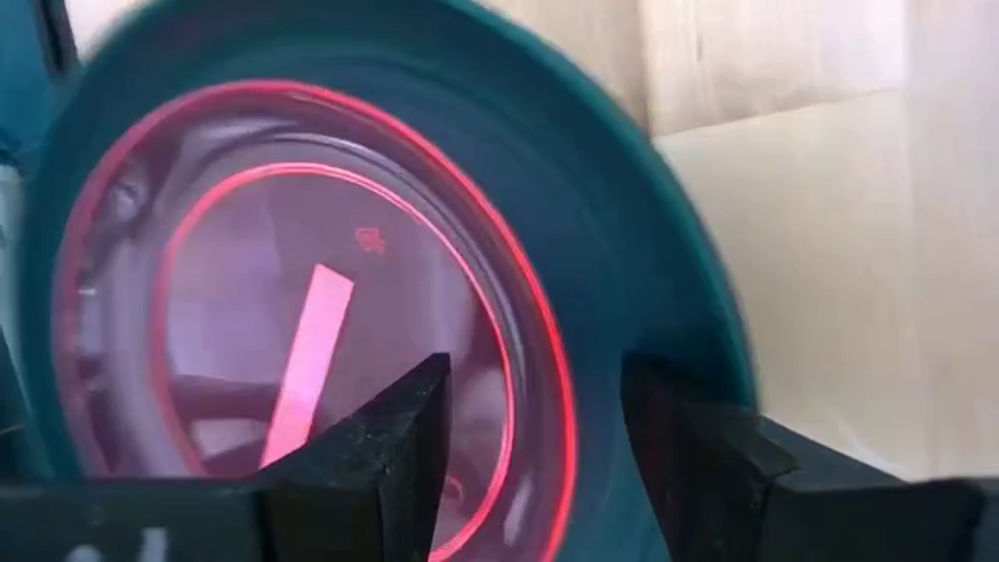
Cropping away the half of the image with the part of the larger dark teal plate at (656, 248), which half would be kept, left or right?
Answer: left
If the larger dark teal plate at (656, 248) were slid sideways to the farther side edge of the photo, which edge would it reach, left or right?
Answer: left
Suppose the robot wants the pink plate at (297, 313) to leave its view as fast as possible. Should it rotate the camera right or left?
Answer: right
